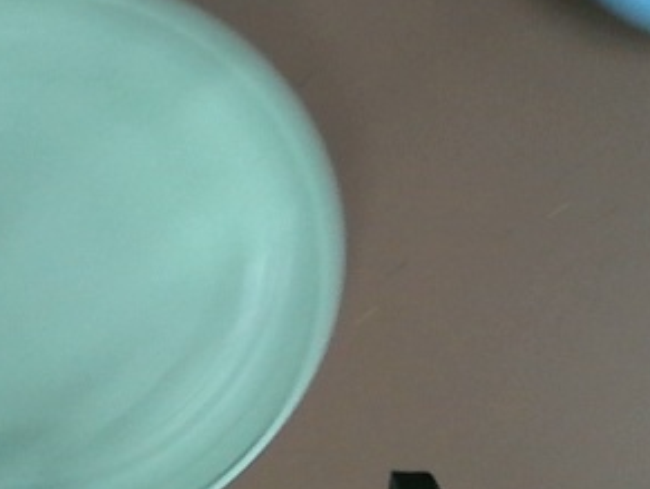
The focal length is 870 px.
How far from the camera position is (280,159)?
0.283m

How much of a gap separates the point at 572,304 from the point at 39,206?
0.221 m

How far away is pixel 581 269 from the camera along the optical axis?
0.368 m

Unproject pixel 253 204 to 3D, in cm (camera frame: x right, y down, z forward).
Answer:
(-2.4, -1.4, 29.0)

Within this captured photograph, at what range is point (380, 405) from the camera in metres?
0.358

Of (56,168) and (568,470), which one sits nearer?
(56,168)

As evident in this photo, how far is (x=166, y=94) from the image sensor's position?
10.45 inches

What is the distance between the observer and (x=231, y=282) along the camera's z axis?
30.1 centimetres

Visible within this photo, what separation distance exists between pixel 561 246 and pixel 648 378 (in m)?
0.086

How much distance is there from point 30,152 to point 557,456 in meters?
0.268

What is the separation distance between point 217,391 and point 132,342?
36 millimetres

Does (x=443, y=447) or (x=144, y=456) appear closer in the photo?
(x=144, y=456)

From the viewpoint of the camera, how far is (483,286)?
1.161 feet

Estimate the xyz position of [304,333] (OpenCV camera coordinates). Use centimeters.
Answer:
(-0.8, 3.0, 30.6)

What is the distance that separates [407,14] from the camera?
0.973ft

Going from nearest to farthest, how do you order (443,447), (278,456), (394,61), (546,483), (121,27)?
(121,27) → (394,61) → (278,456) → (443,447) → (546,483)

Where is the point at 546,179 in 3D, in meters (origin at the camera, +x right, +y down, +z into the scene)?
(0.083, -0.026, 0.344)

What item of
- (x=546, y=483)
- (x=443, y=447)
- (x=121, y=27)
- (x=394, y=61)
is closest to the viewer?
(x=121, y=27)

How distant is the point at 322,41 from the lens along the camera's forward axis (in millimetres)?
289

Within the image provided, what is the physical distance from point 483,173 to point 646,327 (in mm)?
114

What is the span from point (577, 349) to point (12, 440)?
9.10 inches

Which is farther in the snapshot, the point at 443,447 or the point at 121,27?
the point at 443,447

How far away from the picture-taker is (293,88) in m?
0.291
